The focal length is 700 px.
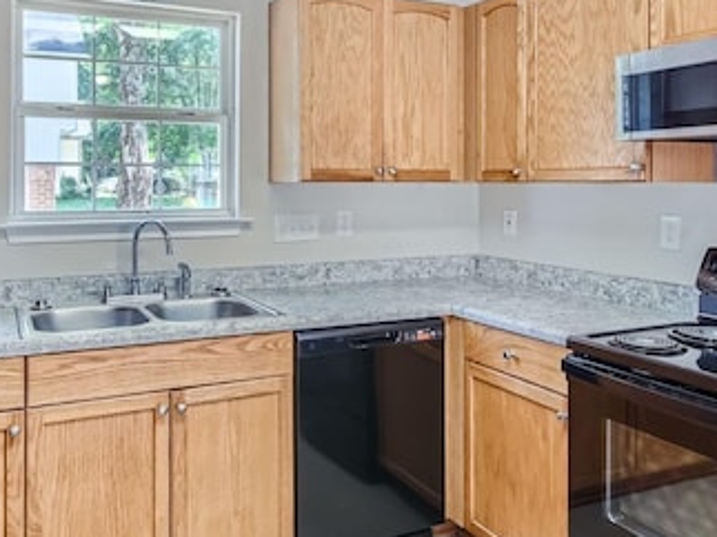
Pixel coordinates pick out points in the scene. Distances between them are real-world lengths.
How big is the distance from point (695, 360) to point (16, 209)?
226 centimetres

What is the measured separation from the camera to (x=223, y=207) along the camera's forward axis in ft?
9.64

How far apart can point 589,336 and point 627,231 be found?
0.80 m

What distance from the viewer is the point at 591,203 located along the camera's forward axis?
9.73 ft

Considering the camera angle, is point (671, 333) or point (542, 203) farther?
point (542, 203)

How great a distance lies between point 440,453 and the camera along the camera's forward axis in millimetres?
2759

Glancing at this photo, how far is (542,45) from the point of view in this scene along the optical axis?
269cm

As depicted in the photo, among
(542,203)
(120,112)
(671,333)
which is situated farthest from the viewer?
(542,203)

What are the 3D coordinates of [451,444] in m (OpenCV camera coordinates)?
(0.34, 0.65, 2.77)

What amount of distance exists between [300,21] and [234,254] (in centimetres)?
99

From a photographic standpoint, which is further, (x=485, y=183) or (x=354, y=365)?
(x=485, y=183)

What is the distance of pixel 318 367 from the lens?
2.45m

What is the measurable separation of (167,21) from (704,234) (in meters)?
2.17

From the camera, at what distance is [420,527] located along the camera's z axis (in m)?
2.75

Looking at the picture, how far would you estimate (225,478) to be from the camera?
236cm

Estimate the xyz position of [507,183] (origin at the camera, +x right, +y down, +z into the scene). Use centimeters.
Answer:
(64, -38, 315)

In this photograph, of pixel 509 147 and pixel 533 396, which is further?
pixel 509 147

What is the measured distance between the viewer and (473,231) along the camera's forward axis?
11.7 ft

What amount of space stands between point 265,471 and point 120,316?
0.78 meters

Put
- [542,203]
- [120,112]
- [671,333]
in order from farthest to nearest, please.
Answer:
[542,203] > [120,112] > [671,333]

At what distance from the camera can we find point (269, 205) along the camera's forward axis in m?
3.00

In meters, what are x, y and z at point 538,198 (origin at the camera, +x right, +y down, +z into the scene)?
(0.79, -0.32, 3.23)

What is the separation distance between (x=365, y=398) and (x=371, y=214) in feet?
3.36
